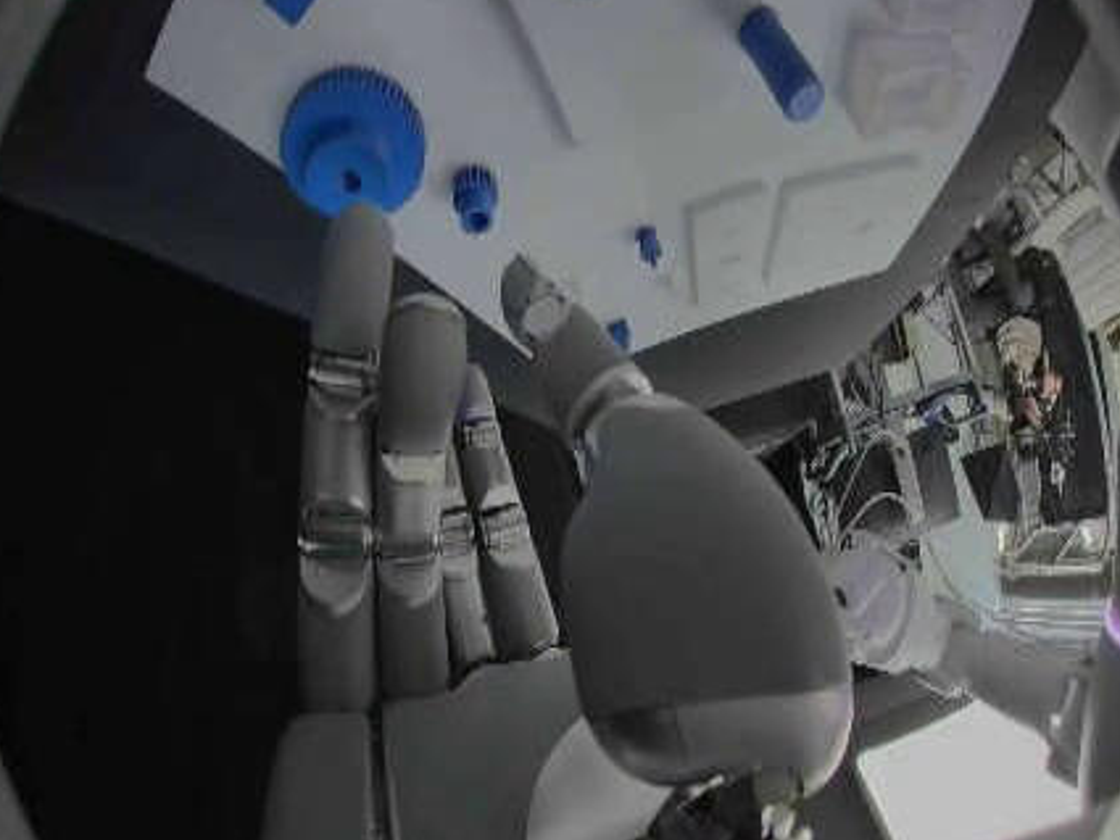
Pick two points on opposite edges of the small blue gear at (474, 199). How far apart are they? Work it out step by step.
Physical size: about 2.7 cm
Opposite edges: (474, 164), (474, 233)
Size in the image = 233 - 164 = 69 px
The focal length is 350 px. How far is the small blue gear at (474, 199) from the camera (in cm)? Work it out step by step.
Distance from the camera = focal length * physical size / size in the image = 350 * 2.7 / 69 = 13.7 cm
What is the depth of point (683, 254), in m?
0.227
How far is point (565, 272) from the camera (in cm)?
22.8
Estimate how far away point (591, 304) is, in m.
0.268
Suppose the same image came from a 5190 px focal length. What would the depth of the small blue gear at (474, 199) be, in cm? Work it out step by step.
Distance from the camera = focal length * physical size / size in the image = 5190 * 2.7 / 69 = 203.1 cm
